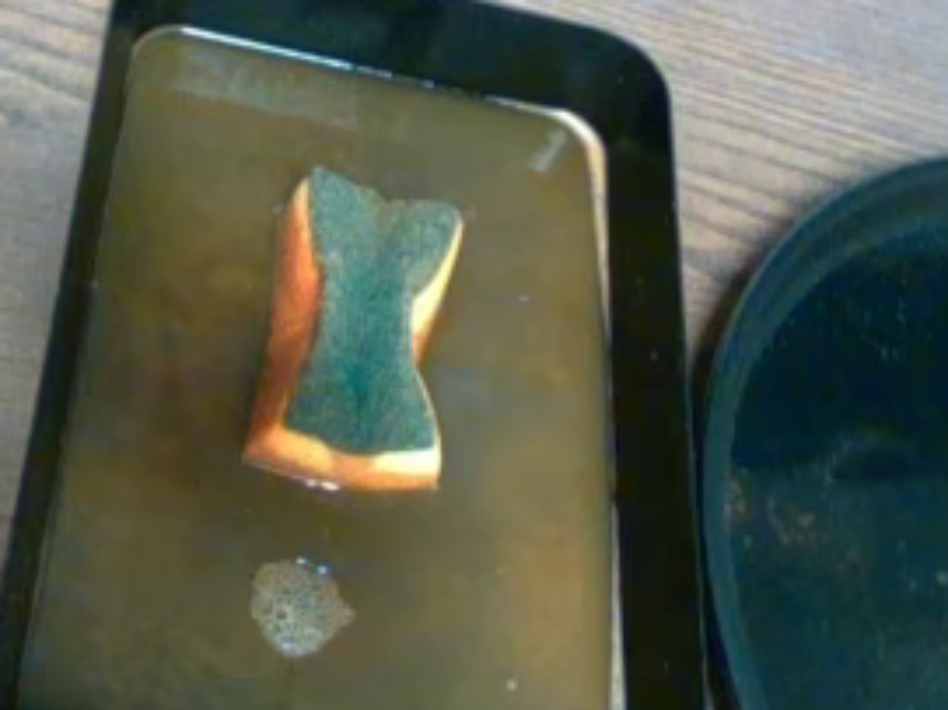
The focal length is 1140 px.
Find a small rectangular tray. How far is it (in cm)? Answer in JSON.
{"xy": [288, 64], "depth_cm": 39.3}
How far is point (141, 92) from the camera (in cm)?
37.3
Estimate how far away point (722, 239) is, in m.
0.418
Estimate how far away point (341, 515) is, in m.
0.337
